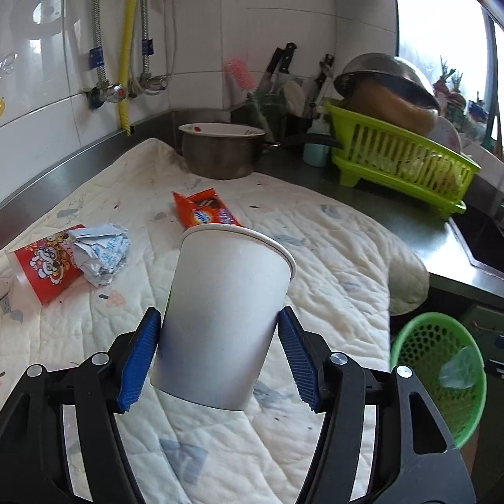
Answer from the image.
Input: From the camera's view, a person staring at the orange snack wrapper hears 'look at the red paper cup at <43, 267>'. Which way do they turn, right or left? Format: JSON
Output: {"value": "left"}
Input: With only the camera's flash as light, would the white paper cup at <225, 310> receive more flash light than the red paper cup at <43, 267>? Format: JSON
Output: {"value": "yes"}
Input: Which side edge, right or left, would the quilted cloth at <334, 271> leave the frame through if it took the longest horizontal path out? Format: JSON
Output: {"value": "left"}
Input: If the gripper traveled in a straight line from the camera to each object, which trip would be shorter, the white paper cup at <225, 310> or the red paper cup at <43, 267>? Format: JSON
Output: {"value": "the white paper cup"}
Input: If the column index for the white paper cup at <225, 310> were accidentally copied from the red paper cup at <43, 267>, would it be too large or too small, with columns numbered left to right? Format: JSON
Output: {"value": "too small"}
